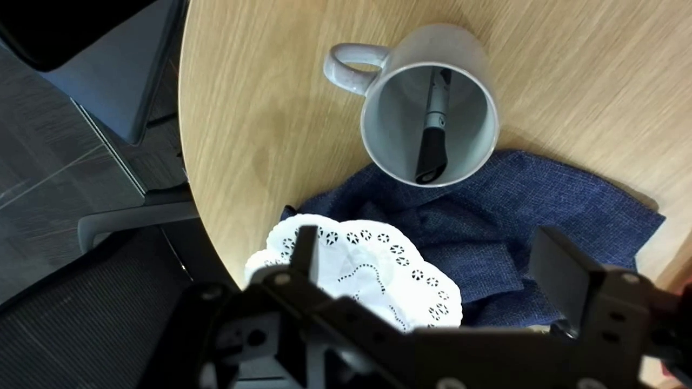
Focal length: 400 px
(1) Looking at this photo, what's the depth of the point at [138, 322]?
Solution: It's about 92.7 cm away.
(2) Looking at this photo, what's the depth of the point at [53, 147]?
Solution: It's about 170.9 cm away.
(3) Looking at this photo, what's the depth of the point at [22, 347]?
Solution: It's about 74.5 cm away.
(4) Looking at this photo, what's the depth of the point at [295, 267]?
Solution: It's about 12.5 cm away.
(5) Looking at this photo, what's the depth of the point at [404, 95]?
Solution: It's about 34.5 cm away.
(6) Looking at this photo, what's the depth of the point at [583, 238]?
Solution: It's about 40.2 cm away.
